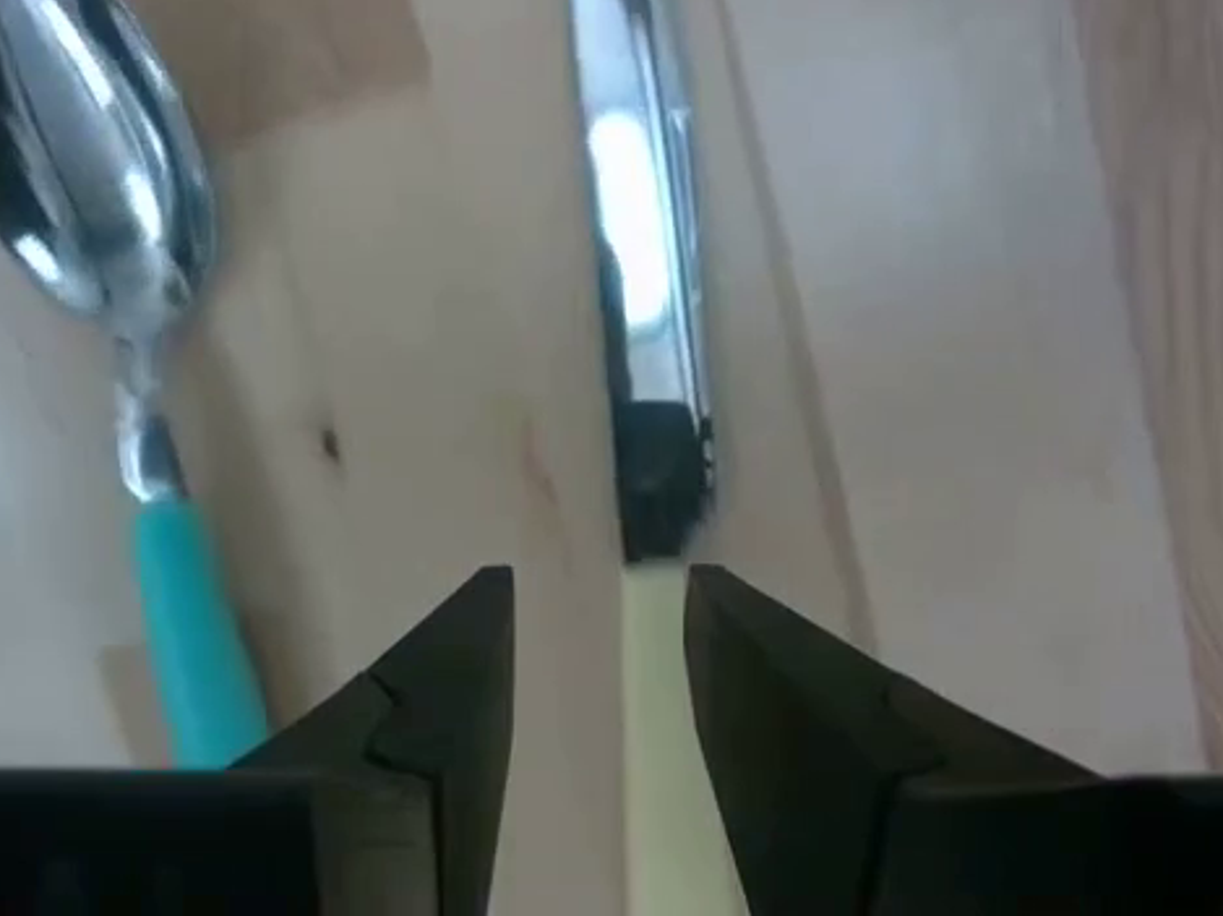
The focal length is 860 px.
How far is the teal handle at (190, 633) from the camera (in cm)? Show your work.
Real size: about 1.3 cm
Edges: (151, 643), (235, 624)
Size in the image = sqrt((235 - 151)^2 + (643 - 624)^2) = 86 px
Depth = focal length * real size / size in the image = 860 * 1.3 / 86 = 13.0 cm
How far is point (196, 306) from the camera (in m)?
0.138
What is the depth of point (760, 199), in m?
0.124
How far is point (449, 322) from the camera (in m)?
0.133
